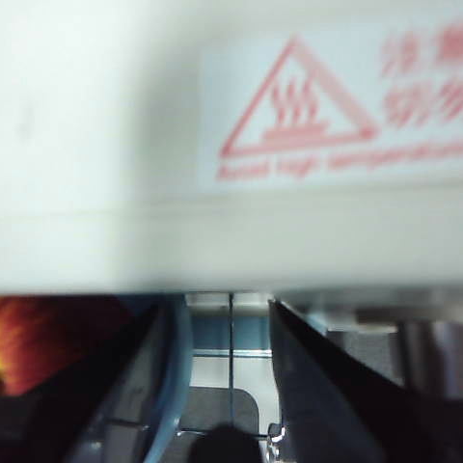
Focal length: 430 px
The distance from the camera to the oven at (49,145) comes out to 8 cm.
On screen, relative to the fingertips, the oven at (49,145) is higher.
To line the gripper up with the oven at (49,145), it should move 3 cm left and 6 cm up.
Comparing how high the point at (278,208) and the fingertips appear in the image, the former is higher.
